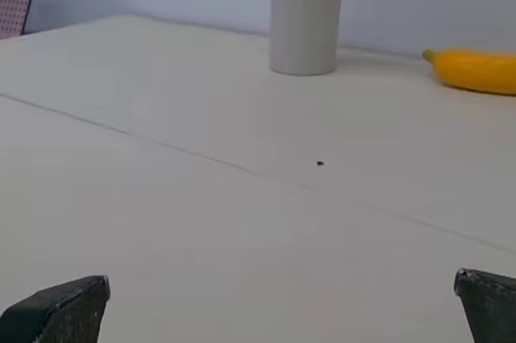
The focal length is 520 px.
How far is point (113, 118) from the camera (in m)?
0.477
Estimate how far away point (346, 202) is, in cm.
33.0
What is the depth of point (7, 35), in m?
1.072
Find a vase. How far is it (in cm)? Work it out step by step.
Position in the image: (308, 4)
Endpoints: (270, 2), (340, 4)
Apparent span = sqrt((340 - 270)^2 + (4 - 2)^2) = 70 px
Physical span ≈ 7.7 cm
Distance from the camera = focal length * physical span / apparent span = 520 * 7.7 / 70 = 57.2 cm
